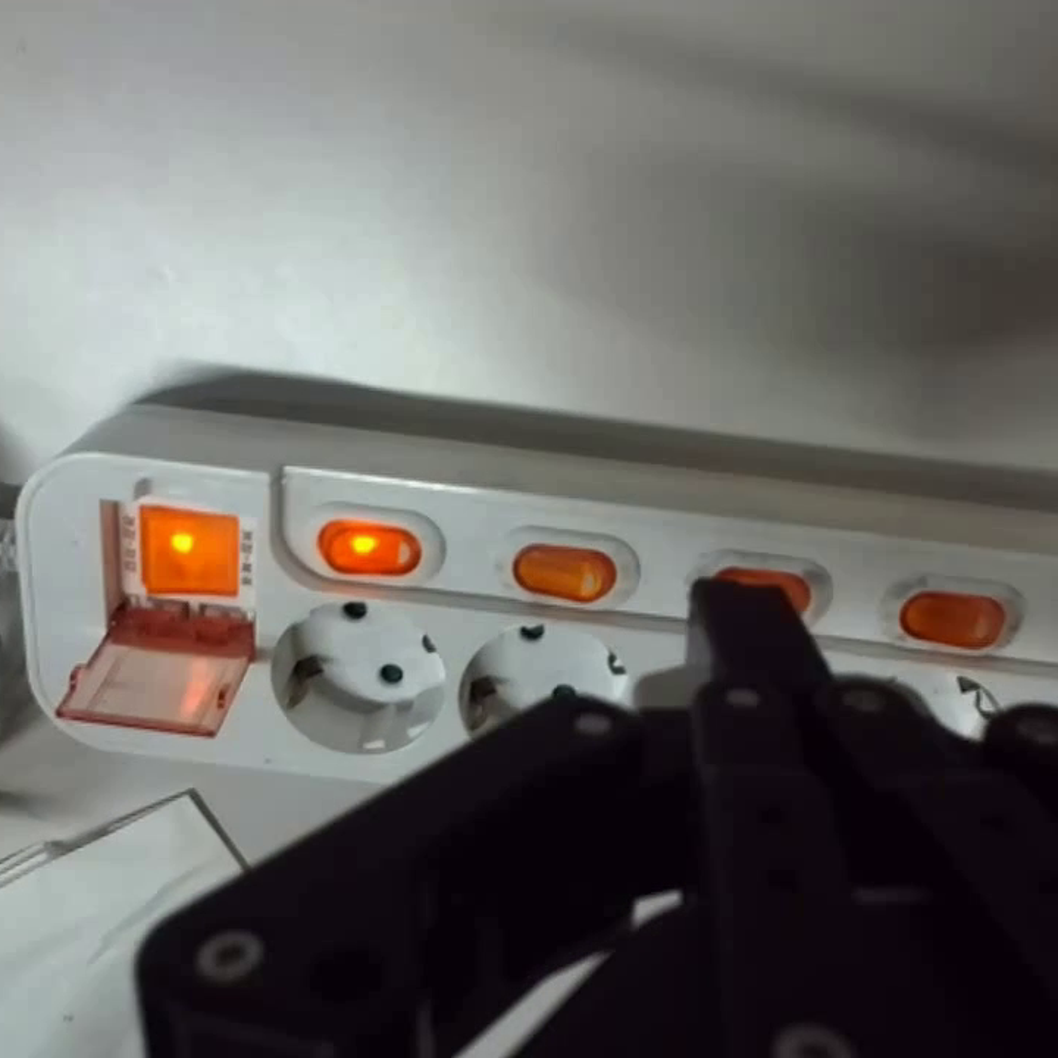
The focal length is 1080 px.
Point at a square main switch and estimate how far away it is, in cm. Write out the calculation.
Position in the image: (188, 548)
Edges: (140, 553), (240, 553)
Apparent span = 240 - 140 = 100 px
Actual span ~ 2.2 cm
Depth = focal length * actual span / apparent span = 1080 * 2.2 / 100 = 23.8 cm
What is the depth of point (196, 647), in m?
0.238
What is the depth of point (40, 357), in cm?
25.6
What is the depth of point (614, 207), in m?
0.237
